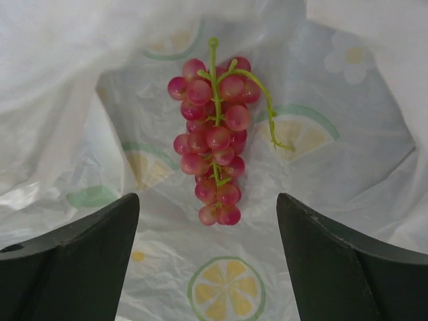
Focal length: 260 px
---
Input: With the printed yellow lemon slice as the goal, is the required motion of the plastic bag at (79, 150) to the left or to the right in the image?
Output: right
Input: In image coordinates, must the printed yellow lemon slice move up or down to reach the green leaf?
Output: down
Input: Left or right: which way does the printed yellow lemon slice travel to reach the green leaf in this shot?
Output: left
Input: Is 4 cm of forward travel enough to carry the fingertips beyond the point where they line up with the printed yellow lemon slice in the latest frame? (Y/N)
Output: N
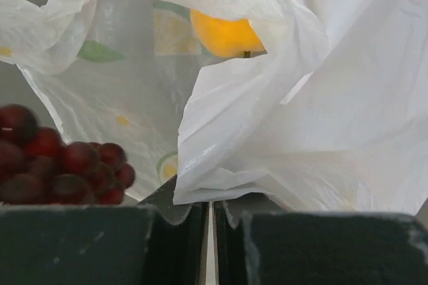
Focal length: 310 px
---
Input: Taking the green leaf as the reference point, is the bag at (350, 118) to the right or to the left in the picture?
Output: right
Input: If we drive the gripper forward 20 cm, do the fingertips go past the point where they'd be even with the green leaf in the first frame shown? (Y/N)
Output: Y
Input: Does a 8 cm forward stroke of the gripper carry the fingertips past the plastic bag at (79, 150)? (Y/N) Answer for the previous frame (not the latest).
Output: N
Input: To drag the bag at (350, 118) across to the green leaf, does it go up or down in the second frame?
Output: up
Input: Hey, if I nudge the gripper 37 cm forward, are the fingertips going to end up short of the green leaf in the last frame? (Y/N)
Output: N
